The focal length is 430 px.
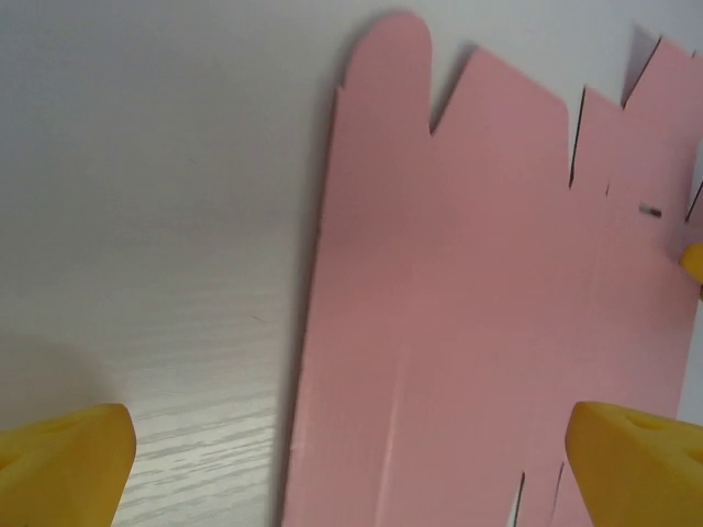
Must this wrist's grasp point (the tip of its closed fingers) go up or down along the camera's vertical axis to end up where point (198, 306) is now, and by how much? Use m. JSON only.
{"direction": "up", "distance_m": 0.024}

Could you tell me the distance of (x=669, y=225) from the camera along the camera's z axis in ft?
0.900

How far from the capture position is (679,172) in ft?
0.890

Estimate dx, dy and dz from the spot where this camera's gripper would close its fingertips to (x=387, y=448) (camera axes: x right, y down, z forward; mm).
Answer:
(12, 32, 61)

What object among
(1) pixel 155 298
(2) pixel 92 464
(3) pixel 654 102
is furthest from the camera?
(3) pixel 654 102

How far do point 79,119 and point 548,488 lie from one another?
0.259 meters

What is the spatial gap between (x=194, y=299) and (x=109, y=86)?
0.169 ft

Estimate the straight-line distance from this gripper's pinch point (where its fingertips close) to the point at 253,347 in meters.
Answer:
0.040

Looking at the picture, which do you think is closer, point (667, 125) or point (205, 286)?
point (205, 286)

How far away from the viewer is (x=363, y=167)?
133mm

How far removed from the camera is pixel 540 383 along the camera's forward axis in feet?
0.682

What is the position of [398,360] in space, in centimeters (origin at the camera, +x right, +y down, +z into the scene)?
(1.8, 3.4, 15.1)

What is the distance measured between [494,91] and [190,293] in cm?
13.2

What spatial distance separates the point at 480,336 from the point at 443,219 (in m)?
0.055

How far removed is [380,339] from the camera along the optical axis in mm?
145

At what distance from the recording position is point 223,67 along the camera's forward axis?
0.344 feet

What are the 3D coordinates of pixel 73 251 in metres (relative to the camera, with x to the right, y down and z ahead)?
(-0.059, -0.002, 0.092)

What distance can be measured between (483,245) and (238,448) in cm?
11.5

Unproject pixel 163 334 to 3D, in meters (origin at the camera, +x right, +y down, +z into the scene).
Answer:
(-0.045, 0.017, 0.105)

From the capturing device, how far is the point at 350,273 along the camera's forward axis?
5.31 inches

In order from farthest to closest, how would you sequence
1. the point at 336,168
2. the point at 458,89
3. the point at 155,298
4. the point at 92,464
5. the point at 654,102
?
1. the point at 654,102
2. the point at 458,89
3. the point at 336,168
4. the point at 155,298
5. the point at 92,464

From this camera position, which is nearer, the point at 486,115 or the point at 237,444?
the point at 237,444

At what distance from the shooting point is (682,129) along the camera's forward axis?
0.266m

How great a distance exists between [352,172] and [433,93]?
44 millimetres

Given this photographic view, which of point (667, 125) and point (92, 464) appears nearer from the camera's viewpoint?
point (92, 464)

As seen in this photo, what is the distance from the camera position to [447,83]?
148 millimetres

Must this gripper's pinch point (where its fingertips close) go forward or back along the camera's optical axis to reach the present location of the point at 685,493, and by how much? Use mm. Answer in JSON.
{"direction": "back", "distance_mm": 31}
